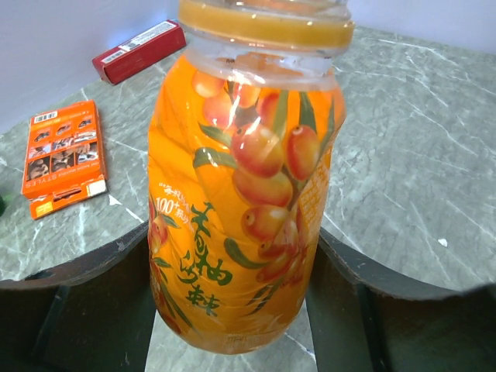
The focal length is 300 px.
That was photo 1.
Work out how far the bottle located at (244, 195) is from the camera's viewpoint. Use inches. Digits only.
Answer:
2.7
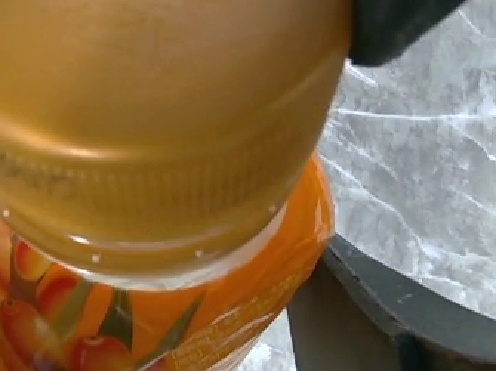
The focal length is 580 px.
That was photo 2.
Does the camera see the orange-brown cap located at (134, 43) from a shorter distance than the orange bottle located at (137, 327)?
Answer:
yep
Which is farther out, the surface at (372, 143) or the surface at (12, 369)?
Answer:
surface at (372, 143)
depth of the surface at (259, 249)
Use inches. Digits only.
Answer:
3.8
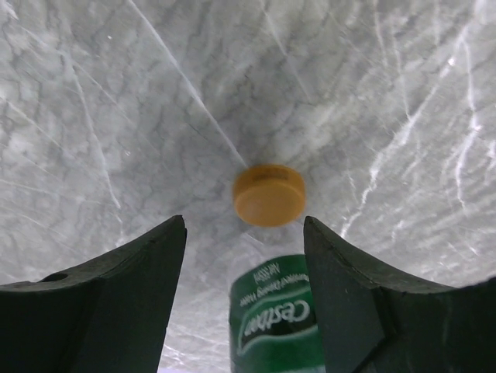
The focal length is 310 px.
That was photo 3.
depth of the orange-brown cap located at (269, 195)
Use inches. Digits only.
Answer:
6.3
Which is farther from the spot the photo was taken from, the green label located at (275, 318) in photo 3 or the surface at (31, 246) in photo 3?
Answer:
surface at (31, 246) in photo 3
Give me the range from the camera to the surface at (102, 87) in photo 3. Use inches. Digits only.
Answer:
4.9
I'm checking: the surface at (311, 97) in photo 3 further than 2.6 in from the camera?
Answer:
yep
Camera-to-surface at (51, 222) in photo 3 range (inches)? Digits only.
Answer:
7.6
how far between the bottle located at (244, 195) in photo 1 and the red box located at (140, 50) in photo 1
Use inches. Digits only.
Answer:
23.7
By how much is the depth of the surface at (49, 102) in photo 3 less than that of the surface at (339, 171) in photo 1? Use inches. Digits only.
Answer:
10.1
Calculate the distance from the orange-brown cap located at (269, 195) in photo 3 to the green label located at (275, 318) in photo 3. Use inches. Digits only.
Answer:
2.4
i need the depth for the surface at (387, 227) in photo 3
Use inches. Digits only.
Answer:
7.9
